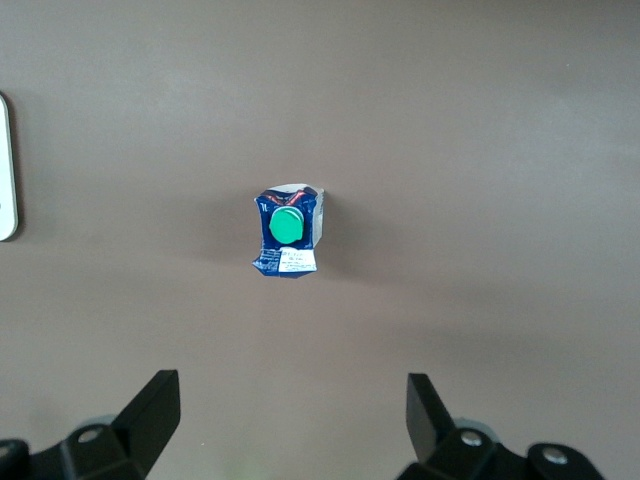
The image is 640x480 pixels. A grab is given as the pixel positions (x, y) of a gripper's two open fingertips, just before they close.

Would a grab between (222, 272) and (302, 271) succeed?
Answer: No

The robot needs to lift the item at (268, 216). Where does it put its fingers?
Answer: [[253, 234], [325, 234]]

